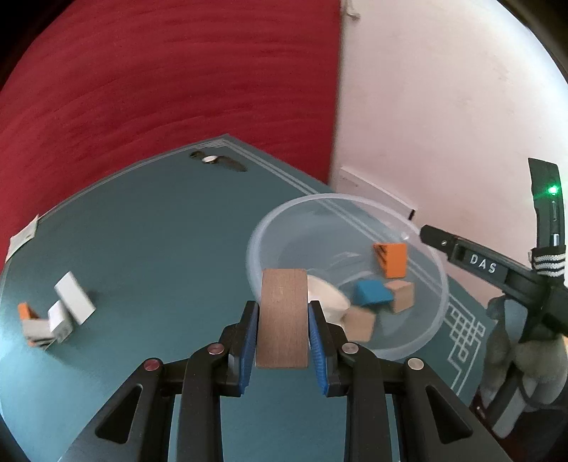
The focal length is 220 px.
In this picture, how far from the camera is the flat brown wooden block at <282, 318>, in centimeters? Somewhere near 11.0 cm.
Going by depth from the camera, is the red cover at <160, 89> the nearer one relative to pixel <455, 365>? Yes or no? No
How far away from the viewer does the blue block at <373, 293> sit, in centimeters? It's about 19.9 cm away.
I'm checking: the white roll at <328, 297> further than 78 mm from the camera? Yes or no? Yes
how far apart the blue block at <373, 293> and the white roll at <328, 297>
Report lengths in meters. approx 0.055 m
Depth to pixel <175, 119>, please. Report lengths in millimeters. It's roughly 465 mm from the lens.
